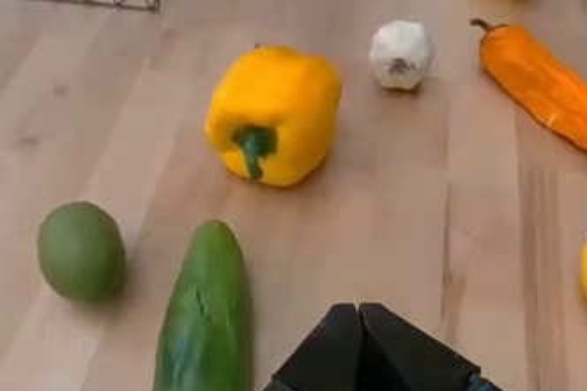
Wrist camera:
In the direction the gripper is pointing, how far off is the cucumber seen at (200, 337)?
146mm ahead.

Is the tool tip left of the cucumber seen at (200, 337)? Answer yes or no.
no

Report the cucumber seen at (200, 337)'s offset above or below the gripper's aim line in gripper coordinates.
It's 83mm down.

